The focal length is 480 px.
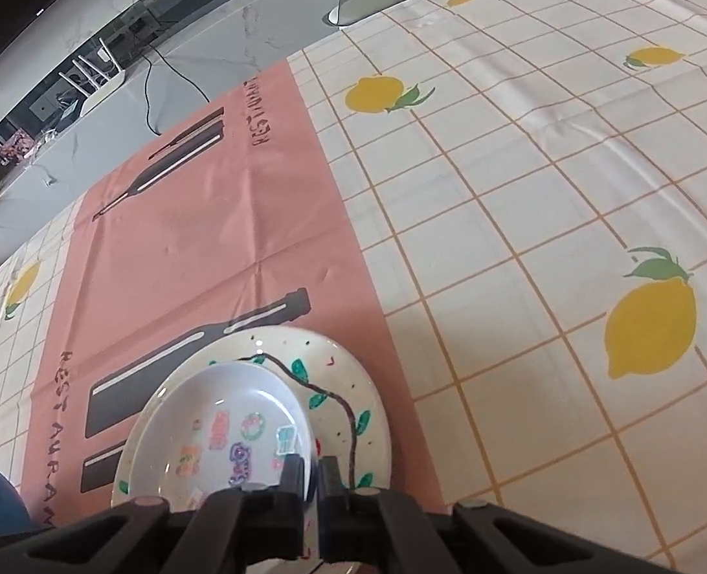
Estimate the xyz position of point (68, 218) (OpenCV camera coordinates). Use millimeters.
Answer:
(-337, -92, 509)

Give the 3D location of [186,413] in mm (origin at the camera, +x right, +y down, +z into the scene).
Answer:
(-69, 52, 188)

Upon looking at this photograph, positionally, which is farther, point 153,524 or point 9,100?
point 9,100

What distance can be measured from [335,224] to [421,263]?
67 mm

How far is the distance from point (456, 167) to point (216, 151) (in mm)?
237

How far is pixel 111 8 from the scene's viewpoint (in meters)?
1.29

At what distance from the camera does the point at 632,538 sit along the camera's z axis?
128 millimetres

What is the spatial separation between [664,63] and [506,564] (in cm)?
33.8

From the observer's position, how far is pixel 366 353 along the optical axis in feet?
0.72

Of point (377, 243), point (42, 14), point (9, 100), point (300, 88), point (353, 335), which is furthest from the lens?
point (9, 100)

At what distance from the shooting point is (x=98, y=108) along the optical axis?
1.31 metres

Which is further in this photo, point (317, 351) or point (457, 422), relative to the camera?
point (317, 351)

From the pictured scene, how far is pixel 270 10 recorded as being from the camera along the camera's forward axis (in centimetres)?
124.4

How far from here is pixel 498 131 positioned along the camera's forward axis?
0.28 metres

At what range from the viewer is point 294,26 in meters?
1.29

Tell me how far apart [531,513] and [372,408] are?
71 millimetres

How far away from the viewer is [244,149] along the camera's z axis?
394 millimetres

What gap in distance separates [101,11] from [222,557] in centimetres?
177.2

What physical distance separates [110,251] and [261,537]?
0.38 m

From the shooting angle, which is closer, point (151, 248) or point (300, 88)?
point (151, 248)

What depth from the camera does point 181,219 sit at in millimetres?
372

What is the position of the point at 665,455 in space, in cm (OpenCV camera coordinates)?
(11.3, 5.5, 14.0)

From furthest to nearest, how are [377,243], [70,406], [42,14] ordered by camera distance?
1. [42,14]
2. [70,406]
3. [377,243]
